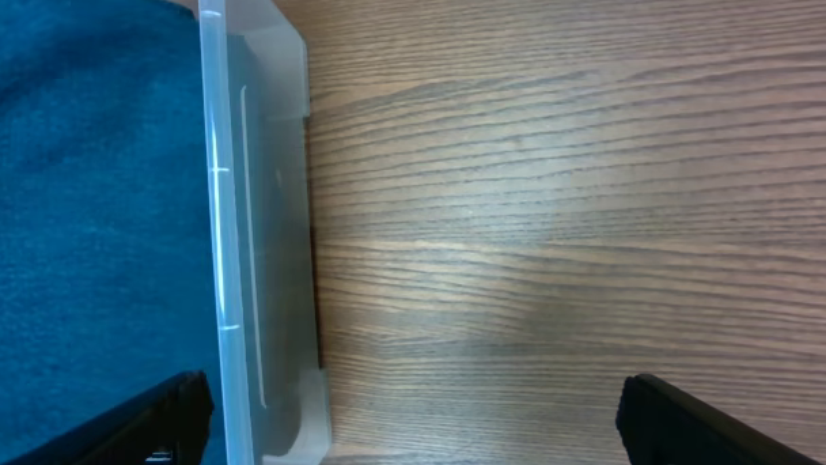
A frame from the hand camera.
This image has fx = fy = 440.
Compute the distance from the fingertips to the blue denim cloth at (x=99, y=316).
Answer:
23.9 cm
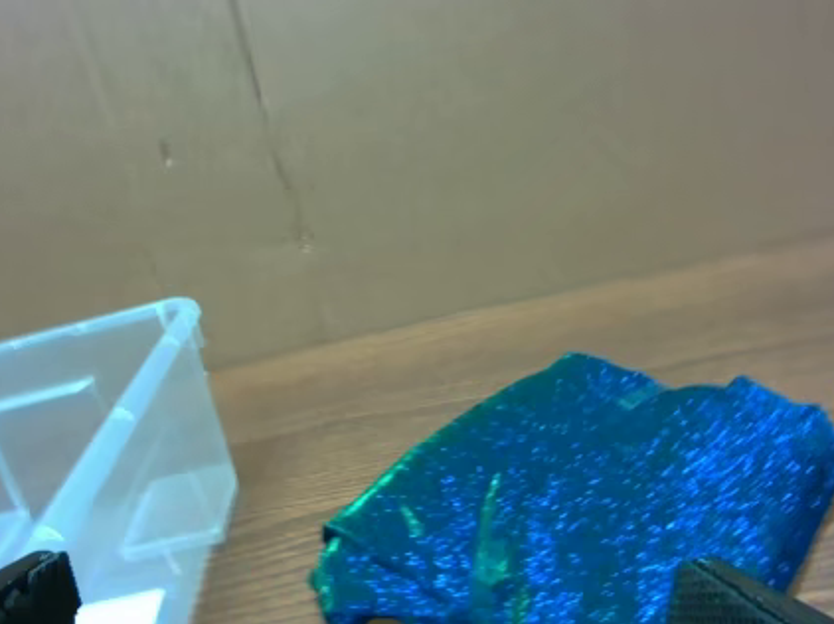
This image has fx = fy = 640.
Compute the distance from the fingertips to the shiny blue-green cloth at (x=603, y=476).
Answer:
27.4 cm
